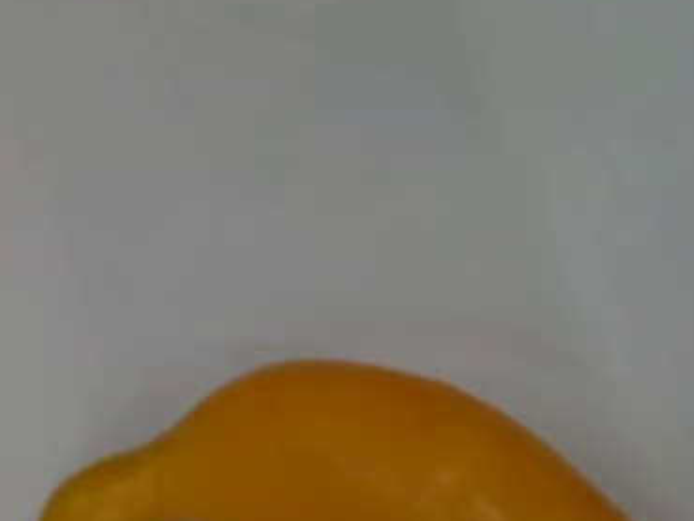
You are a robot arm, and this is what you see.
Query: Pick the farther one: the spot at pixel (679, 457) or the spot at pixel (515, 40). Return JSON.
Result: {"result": "spot at pixel (515, 40)"}
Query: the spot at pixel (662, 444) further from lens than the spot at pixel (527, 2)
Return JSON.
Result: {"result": false}
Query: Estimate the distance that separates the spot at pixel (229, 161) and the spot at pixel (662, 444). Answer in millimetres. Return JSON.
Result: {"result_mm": 108}
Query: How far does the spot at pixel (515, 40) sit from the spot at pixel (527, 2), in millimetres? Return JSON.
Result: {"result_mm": 10}
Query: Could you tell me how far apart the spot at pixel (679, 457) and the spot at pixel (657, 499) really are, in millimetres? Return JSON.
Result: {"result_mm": 9}
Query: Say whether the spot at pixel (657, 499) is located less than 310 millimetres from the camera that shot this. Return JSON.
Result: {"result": true}
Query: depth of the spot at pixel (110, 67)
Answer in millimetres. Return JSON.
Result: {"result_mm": 262}
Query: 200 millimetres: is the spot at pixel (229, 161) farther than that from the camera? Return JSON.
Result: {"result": true}
